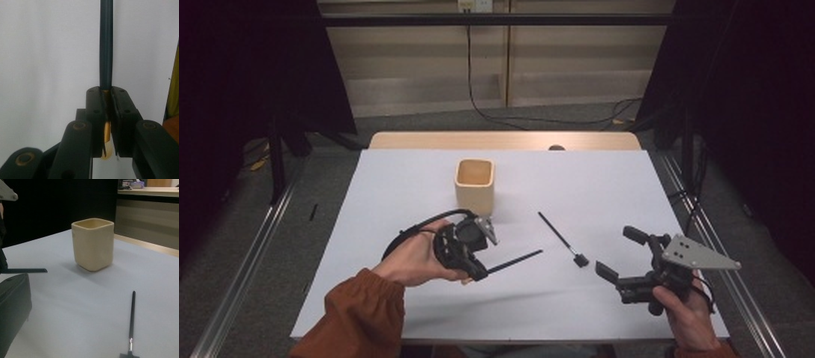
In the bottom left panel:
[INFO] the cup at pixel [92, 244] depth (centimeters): 36
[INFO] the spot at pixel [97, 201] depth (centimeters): 130
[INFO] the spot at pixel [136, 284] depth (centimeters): 35
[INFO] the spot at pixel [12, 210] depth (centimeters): 90
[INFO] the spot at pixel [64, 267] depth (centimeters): 43
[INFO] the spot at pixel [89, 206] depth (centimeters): 127
